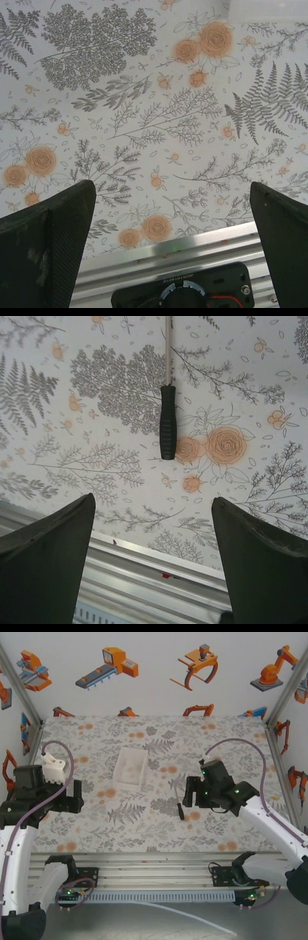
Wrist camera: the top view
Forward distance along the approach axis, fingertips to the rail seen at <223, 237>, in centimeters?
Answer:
~5.9 centimetres
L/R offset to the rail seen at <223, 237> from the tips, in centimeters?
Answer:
Right 7.6 centimetres
